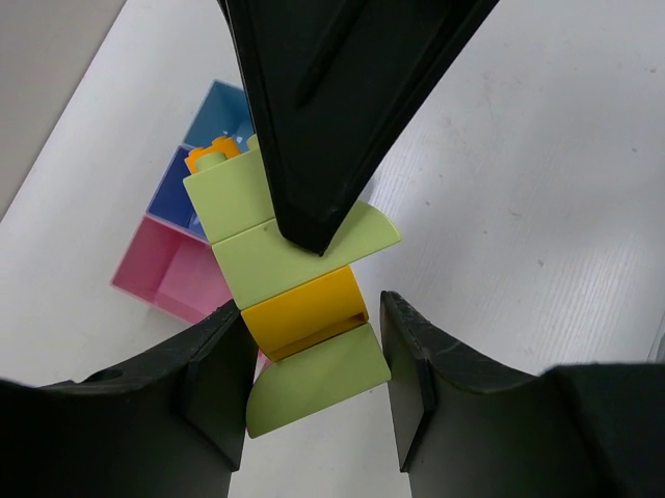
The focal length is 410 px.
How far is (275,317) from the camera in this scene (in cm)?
11.1

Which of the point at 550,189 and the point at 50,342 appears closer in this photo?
the point at 550,189

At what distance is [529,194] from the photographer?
40.7 centimetres

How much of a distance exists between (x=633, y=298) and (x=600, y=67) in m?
0.241

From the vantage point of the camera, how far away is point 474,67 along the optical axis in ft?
1.441

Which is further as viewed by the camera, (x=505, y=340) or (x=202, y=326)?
(x=505, y=340)

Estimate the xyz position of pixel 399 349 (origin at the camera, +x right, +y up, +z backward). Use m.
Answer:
(0.016, -0.024, -0.102)

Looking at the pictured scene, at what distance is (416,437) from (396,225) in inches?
13.71

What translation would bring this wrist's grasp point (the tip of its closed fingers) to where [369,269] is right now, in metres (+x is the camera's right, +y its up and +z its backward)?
(0.040, 0.002, -0.266)

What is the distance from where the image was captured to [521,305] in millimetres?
389

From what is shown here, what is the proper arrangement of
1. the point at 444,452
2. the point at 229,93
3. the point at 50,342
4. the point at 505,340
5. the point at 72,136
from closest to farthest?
the point at 444,452, the point at 505,340, the point at 229,93, the point at 50,342, the point at 72,136

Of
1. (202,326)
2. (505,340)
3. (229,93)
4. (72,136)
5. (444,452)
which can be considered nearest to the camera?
(444,452)

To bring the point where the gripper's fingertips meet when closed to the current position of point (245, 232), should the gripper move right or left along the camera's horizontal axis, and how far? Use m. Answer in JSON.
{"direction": "left", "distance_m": 0.018}

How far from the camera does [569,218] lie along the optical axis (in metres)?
0.398

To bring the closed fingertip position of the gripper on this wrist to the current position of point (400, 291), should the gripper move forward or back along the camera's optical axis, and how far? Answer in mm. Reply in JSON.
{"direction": "forward", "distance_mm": 258}

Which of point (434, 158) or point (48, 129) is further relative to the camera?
point (48, 129)

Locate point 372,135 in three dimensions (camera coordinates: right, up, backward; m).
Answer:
(0.008, 0.027, -0.093)

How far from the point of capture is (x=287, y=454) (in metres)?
0.394

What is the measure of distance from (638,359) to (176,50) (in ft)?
1.972

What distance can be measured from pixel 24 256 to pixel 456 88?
531mm

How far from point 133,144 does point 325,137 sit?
46.5 centimetres

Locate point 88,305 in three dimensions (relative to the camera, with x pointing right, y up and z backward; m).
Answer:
(-0.275, -0.057, -0.450)

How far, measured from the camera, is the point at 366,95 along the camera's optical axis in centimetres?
9.0

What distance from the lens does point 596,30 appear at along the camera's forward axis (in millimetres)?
428

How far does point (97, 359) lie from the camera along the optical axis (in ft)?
1.435

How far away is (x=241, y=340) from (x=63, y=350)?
0.434 metres

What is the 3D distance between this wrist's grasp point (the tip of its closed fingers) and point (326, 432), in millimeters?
289
